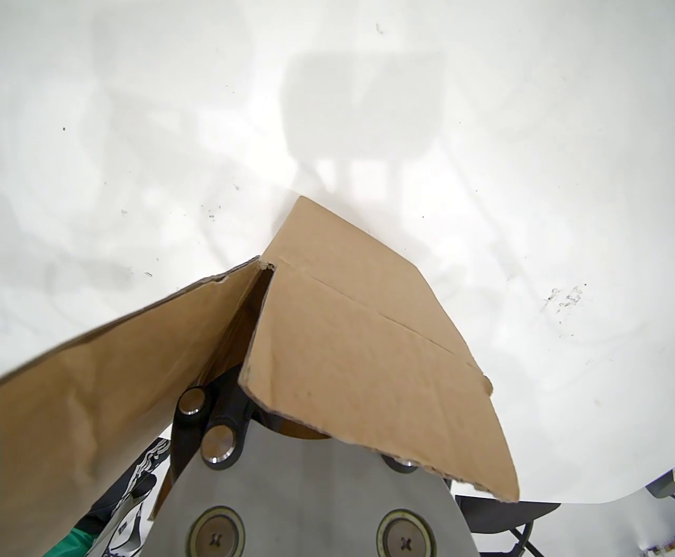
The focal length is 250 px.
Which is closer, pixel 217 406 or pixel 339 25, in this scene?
pixel 217 406

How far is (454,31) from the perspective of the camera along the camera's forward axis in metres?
0.096

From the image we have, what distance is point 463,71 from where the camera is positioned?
0.338ft

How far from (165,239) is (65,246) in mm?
73

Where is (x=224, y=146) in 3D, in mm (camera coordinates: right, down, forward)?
(-49, -61, 124)

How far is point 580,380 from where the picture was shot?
192 mm

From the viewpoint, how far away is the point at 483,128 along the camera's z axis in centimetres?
11.3

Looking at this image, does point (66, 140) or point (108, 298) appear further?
point (108, 298)

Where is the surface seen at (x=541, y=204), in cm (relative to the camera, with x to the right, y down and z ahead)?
(12.0, -3.6, 12.8)

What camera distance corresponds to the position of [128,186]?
137 millimetres

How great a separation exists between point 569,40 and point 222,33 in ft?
0.496

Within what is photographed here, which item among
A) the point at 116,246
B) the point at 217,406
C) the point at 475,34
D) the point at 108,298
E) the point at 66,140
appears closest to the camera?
the point at 217,406

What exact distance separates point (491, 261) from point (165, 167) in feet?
0.627

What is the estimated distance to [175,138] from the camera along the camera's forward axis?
124 mm

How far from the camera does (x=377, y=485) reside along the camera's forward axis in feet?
0.165

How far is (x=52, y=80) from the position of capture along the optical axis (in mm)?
111

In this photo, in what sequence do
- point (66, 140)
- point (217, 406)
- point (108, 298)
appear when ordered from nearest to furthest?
point (217, 406)
point (66, 140)
point (108, 298)

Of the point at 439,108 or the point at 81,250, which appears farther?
the point at 81,250

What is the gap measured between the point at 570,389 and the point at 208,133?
33.0cm

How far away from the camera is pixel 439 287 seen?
158mm

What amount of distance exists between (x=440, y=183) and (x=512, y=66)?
0.058 metres

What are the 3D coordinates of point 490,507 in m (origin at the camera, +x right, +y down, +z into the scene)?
(0.694, 0.971, 0.931)

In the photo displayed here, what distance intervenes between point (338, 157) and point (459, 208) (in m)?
0.070
